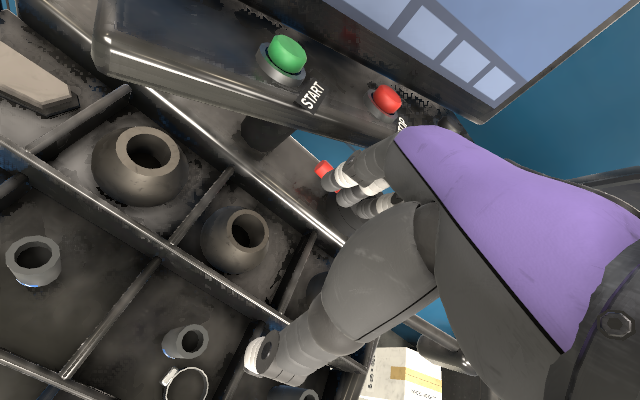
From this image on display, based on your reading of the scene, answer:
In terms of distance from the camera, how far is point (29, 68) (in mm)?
296

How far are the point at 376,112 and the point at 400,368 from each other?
1333mm

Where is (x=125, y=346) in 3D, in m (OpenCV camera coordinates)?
(-0.196, 0.148, 0.303)

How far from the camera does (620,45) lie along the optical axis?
0.518 metres

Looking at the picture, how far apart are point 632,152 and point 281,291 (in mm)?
782

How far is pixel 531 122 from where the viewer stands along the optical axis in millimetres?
657

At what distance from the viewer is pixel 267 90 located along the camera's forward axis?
148 millimetres

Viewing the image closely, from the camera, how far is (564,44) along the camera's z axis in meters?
0.261

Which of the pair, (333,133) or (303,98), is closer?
(303,98)

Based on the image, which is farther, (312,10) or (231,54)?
(312,10)

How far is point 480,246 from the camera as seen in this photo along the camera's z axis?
0.201ft

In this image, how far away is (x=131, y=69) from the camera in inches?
4.65

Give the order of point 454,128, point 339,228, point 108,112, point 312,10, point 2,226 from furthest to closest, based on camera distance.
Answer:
point 339,228 → point 108,112 → point 2,226 → point 454,128 → point 312,10

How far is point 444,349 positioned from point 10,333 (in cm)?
97.2

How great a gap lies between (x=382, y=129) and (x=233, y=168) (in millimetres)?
234

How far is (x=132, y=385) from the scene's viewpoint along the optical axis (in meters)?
0.296

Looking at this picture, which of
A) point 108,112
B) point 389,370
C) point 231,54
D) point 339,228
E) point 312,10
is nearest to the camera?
point 231,54

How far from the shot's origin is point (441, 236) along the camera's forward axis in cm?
7.2

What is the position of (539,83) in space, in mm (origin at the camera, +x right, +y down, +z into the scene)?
(437, -232, 599)

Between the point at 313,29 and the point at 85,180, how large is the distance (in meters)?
0.274

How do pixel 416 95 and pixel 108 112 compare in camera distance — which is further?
pixel 108 112

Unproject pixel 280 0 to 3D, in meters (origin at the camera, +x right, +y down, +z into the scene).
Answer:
(-0.022, -0.113, 0.170)

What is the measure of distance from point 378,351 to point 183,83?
149.9cm
